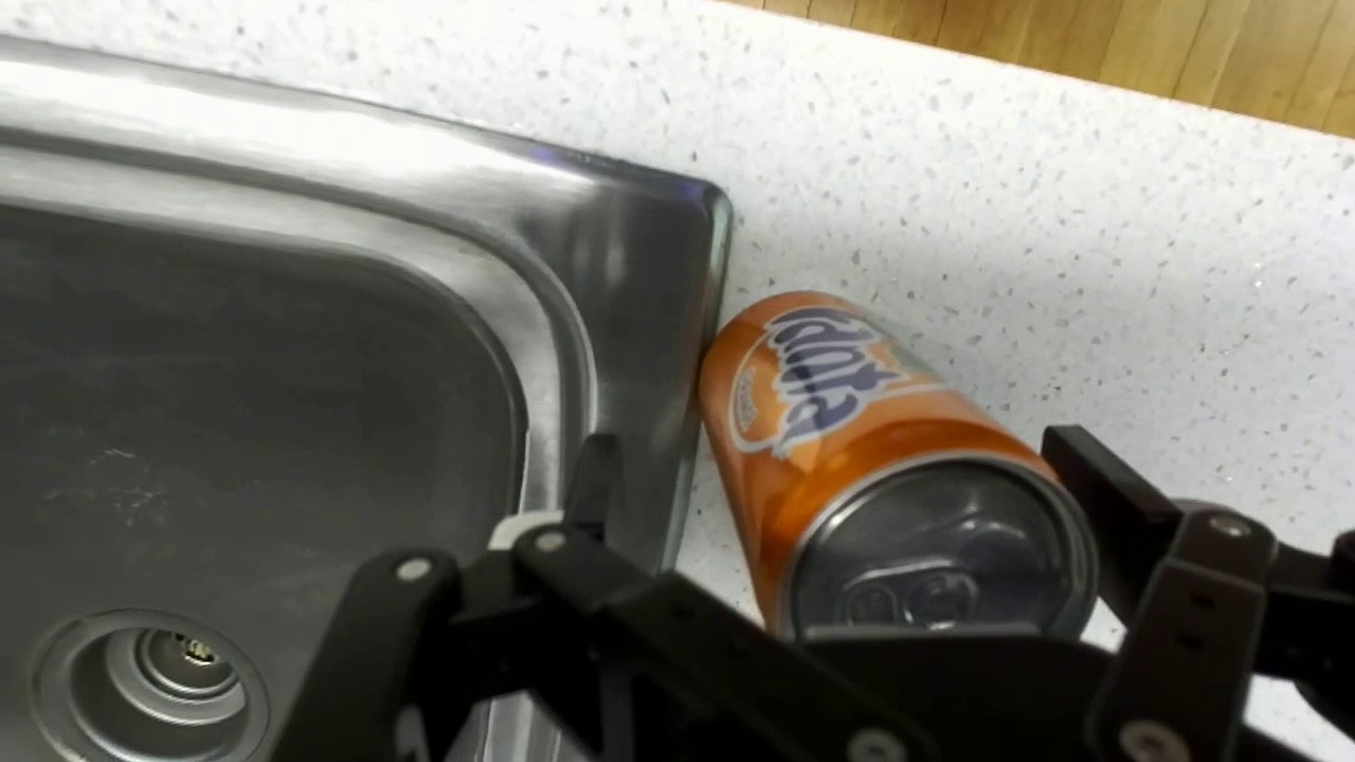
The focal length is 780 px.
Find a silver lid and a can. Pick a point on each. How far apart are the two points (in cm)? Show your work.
Silver lid: pixel (947, 546), depth ≈ 12.5 cm
Can: pixel (910, 522), depth ≈ 12.4 cm
Difference across the image ≈ 0.8 cm
Depth difference = 12.5 − 12.4 = 0.1 cm
Total distance = √(difference across the image² + depth difference²) = √(0.8² + 0.1²) = 0.8 cm
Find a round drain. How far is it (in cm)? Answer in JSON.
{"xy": [148, 689], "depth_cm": 42.3}
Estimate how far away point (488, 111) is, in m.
0.194
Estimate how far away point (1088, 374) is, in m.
0.232
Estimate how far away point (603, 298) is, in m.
0.210
